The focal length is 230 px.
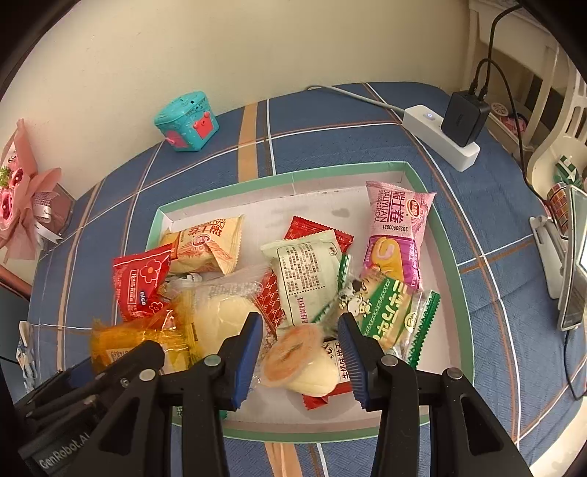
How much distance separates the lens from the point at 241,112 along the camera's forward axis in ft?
1.136

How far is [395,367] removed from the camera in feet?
0.225

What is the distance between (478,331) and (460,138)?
0.217 m

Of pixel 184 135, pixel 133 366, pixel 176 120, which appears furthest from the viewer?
pixel 184 135

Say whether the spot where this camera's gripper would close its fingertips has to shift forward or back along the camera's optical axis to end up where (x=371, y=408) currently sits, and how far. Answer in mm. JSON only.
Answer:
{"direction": "back", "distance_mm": 69}

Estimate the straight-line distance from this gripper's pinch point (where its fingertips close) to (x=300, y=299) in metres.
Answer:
0.029

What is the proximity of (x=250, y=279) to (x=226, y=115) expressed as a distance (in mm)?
361

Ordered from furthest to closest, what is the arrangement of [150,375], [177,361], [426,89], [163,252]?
[426,89], [163,252], [177,361], [150,375]

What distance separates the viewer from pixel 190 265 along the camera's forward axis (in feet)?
0.610

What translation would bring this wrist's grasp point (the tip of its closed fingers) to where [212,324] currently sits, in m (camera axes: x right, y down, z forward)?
(-0.058, 0.008, 0.011)

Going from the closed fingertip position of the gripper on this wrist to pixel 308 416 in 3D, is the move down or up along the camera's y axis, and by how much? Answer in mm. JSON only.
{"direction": "down", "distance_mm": 89}

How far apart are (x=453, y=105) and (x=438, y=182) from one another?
100 millimetres

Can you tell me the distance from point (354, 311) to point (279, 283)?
6.0 cm

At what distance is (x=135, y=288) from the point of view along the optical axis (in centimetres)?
13.9

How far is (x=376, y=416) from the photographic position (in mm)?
137

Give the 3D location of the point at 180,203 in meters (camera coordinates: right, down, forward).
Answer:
(-0.135, -0.063, 0.230)

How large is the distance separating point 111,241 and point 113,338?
248 millimetres

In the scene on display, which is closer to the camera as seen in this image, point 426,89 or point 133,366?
point 133,366

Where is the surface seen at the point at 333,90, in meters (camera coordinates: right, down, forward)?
(0.065, -0.299, 0.315)

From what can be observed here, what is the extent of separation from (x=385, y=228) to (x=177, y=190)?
0.893ft

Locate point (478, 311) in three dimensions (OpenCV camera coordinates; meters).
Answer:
(0.165, 0.049, 0.152)

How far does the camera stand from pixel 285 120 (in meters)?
0.297

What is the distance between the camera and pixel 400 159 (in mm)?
234

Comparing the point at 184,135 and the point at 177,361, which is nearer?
the point at 177,361

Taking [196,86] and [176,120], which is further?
[196,86]

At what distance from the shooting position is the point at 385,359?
7.4cm

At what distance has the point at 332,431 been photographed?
4.99 inches
